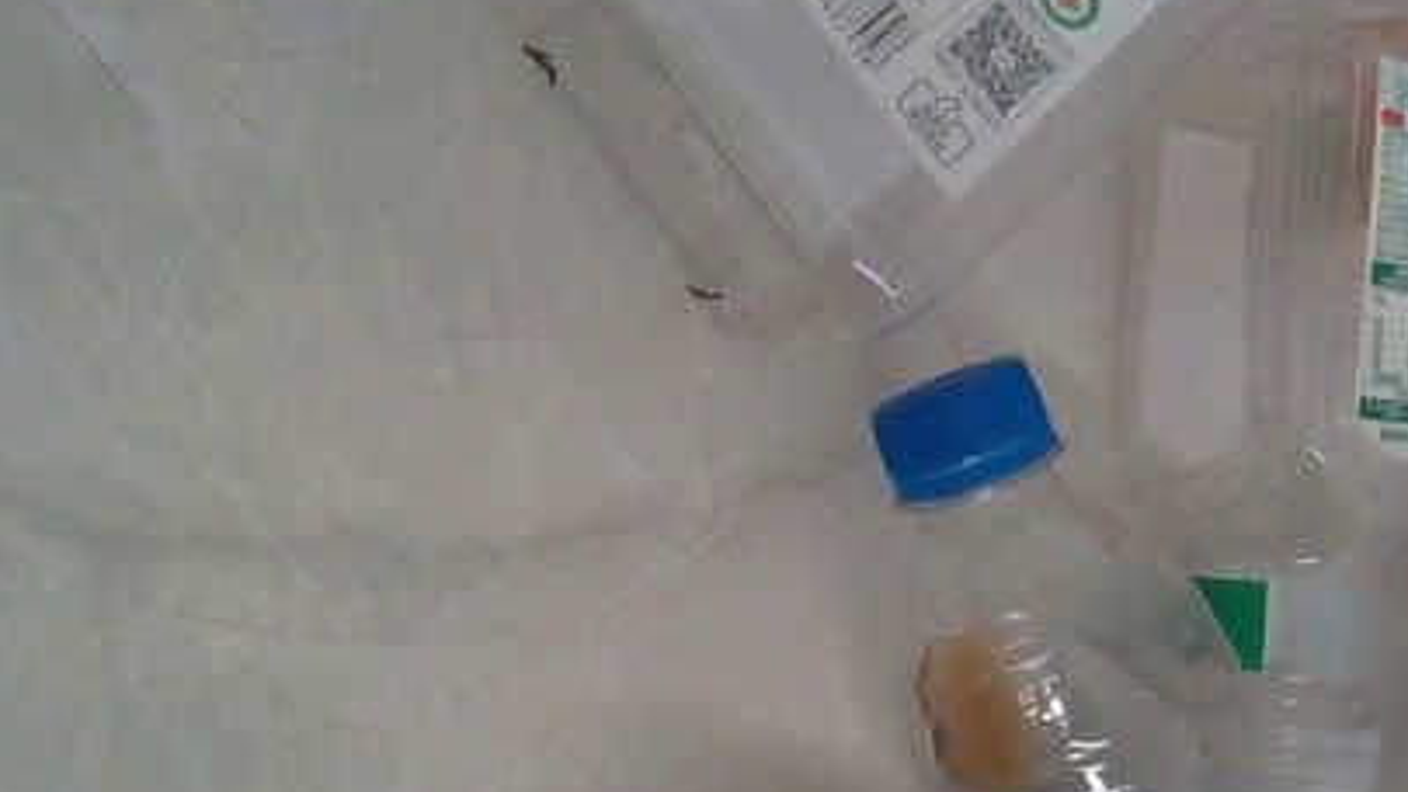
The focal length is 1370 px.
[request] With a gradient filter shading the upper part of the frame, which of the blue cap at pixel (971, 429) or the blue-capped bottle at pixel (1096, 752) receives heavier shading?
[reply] the blue cap
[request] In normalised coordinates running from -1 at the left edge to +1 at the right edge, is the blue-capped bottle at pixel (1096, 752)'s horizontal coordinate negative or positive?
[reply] positive
